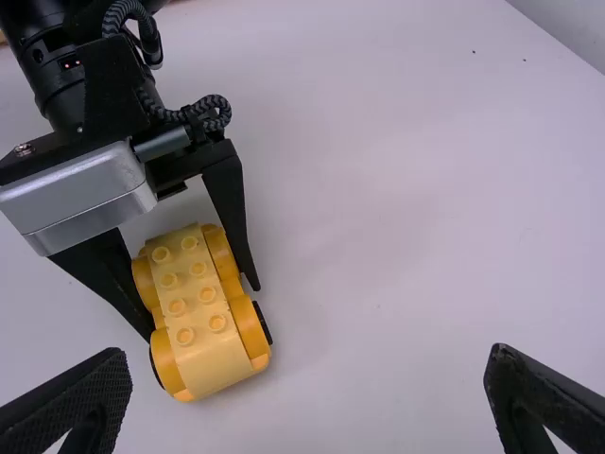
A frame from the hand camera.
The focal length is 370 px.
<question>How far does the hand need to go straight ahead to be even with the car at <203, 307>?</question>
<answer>approx. 3.3 in</answer>
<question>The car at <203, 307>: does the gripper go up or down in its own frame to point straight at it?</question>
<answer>down</answer>
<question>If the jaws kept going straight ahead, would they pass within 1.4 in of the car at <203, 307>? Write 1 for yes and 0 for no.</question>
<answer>0</answer>
